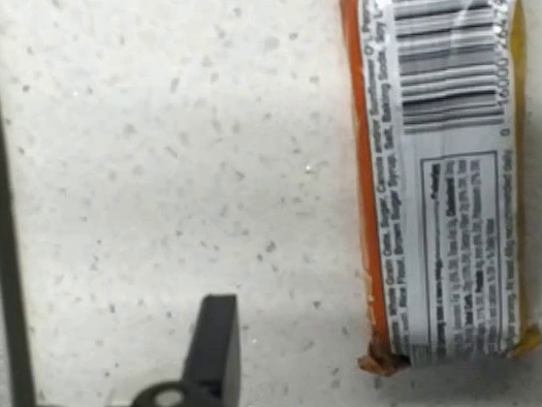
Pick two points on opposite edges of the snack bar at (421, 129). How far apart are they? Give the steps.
Physical size: about 3.9 cm
Opposite edges: (355, 135), (522, 121)
Size in the image = sqrt((522 - 355)^2 + (135 - 121)^2) = 168 px
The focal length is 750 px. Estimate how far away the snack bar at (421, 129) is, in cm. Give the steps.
Depth = focal length * physical size / size in the image = 750 * 3.9 / 168 = 17.4 cm
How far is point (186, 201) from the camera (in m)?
0.212
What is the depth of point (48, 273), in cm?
22.1
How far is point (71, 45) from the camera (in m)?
0.200
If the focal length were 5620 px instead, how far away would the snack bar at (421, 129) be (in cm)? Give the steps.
Depth = focal length * physical size / size in the image = 5620 * 3.9 / 168 = 130.5 cm
